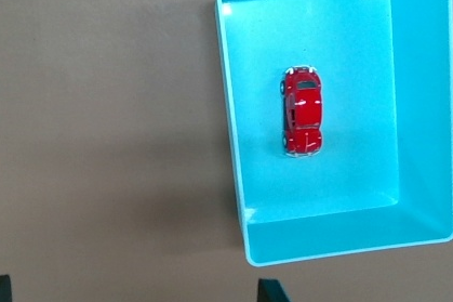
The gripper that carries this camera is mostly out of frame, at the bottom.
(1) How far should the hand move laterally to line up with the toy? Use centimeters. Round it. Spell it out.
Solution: right: eighteen centimetres
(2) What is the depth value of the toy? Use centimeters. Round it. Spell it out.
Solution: fifty centimetres
